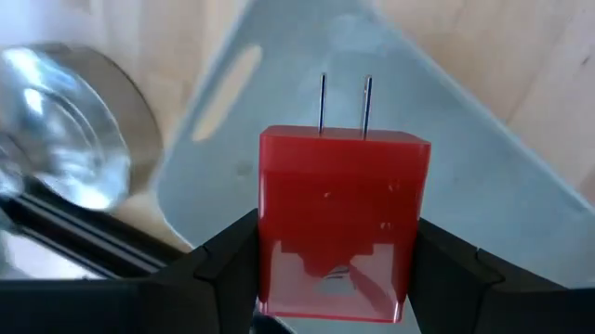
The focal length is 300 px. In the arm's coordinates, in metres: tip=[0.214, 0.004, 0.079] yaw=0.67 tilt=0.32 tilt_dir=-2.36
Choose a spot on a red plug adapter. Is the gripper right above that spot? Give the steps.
Red plug adapter: pixel (339, 223)
Going straight down, the gripper lands at: (328, 222)
Error right in the image ≈ 0.008 m
Error up in the image ≈ 0.014 m
Image right, in the arm's axes = (cos(yaw), sin(yaw)) = (cos(0.67), sin(0.67)) = (0.784, 0.621)
Image up, in the arm's axes = (-sin(yaw), cos(yaw)) = (-0.621, 0.784)
Move = error right × image right + error up × image up = 0.008 × (0.784, 0.621) + 0.014 × (-0.621, 0.784) = (-0.002, 0.016) m
New position = tip + move = (0.214, 0.004) + (-0.002, 0.016) = (0.212, 0.020) m
Length of the move = √((-0.002)² + 0.016²) = 0.016 m
Lined up (within 0.02 m)? 0.016 < 0.02, so yes
